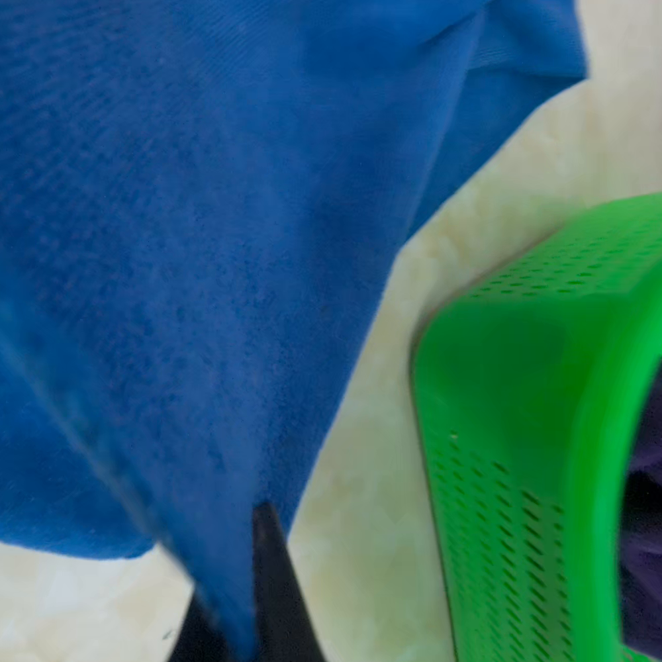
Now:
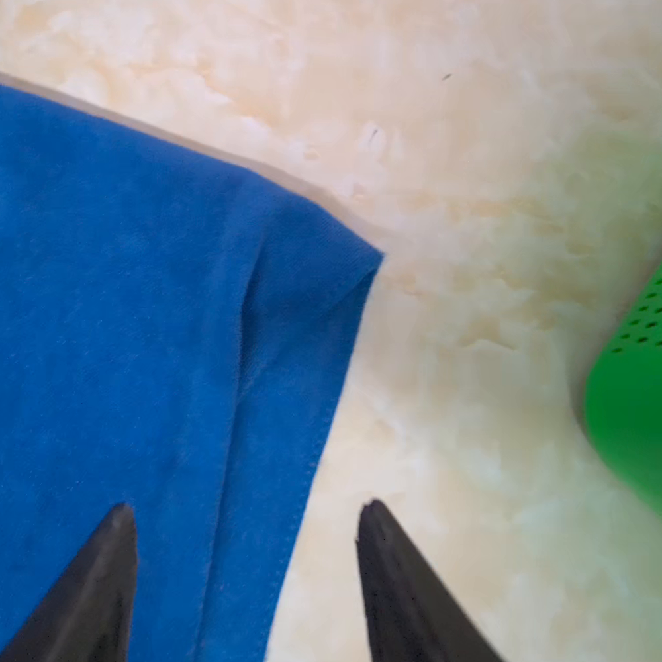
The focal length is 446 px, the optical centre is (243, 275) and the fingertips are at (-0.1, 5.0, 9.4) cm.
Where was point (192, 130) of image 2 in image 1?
out of view
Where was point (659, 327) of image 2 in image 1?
[524, 286]
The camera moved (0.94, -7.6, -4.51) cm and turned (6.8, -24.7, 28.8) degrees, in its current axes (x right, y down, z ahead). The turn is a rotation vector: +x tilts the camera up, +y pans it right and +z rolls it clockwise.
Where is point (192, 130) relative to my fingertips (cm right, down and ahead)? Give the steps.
In image 1: out of view, so can't triangulate
Depth by eye ≈ 20.7 cm
Right of the camera ≈ -2.4 cm
Down from the camera ≈ -6.3 cm
From the fingertips = (right, down, depth) - fingertips = (-2.4, -6.3, 20.7) - (-0.1, 5.0, 9.4) = (-2.3, -11.3, 11.3) cm
Between the fingers? no
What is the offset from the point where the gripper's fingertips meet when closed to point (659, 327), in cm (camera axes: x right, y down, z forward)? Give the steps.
In image 1: (524, 286)
Lens distortion: small
Without the rotation = (524, 286) rotated by (-6.8, 24.7, -28.8) degrees = (871, 86)
Disparity in y = 86 - 327 = -241 px
Pixels from centre = 86 - 275 = -189 px
Depth = (focal length * move down - pixels from centre * move ahead) / disparity = (446 * (-7.6) - (-189) * (-4.51)) / (-241) = (-3389.6 - 852.39) / (-241) = -4241.99 / (-241) = 17.6 cm
Right of the camera ≈ 16.5 cm
Down from the camera ≈ 1.9 cm
From the fingertips = (right, down, depth) - fingertips = (16.5, 1.9, 17.6) - (-0.1, 5.0, 9.4) = (16.6, -3.1, 8.2) cm
Between the fingers? no
